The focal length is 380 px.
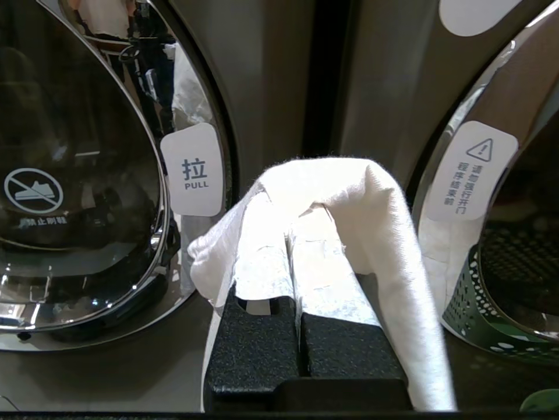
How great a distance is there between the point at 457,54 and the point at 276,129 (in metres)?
0.152

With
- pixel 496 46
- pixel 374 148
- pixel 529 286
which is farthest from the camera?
pixel 529 286

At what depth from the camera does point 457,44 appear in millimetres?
274

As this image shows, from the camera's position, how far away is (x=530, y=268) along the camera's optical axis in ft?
1.385

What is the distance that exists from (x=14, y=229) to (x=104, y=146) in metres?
0.153

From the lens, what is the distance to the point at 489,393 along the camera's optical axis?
1.936ft

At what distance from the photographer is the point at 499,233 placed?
38.9 cm

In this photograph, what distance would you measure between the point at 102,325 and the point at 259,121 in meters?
0.337

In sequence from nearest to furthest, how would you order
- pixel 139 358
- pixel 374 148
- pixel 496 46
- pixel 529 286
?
1. pixel 496 46
2. pixel 374 148
3. pixel 529 286
4. pixel 139 358

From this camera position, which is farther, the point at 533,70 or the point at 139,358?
the point at 139,358

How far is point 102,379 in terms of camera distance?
1.877 ft

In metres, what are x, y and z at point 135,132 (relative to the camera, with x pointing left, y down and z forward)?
(0.127, -0.068, 0.328)

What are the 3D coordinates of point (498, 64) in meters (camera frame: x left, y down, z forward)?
(-0.155, -0.104, 0.283)

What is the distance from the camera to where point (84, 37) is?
0.903 feet

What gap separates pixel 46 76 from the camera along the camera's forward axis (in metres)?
0.293

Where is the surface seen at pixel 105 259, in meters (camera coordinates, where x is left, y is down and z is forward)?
(0.200, 0.057, 0.424)

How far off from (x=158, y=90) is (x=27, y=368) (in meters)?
0.494

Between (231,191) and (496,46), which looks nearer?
(496,46)

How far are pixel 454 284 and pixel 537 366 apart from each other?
21.9 centimetres

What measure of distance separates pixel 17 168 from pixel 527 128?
1.459ft

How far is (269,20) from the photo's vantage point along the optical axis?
0.286m

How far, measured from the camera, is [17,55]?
11.06 inches

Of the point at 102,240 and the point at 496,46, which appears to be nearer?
the point at 496,46
